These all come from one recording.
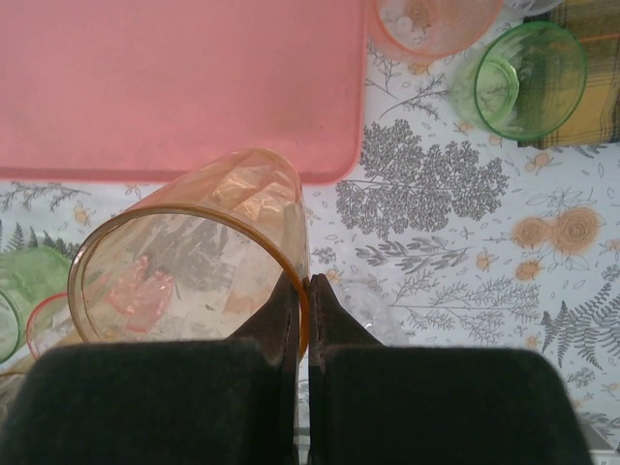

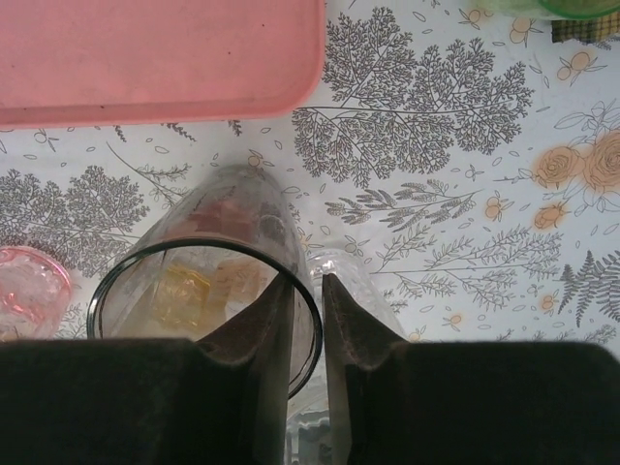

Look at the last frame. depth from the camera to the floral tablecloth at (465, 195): 0.271m
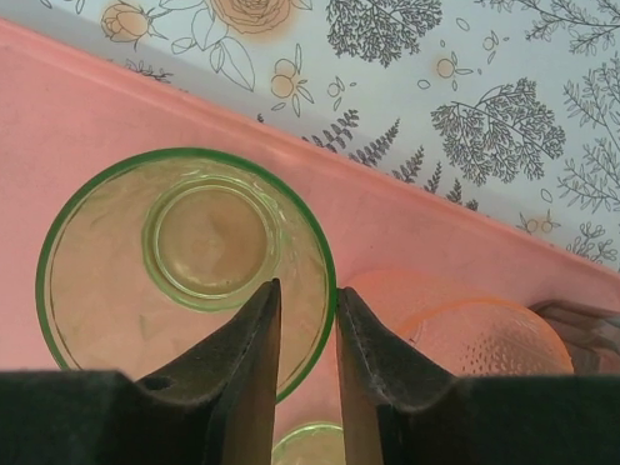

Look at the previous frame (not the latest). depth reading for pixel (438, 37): 0.226m
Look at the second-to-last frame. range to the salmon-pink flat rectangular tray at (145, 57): 0.216m
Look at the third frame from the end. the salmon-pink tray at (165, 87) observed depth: 0.320m
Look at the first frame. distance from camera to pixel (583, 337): 0.387m
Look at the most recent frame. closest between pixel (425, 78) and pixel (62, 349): Pixel (62, 349)
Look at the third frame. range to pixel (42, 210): 0.214m
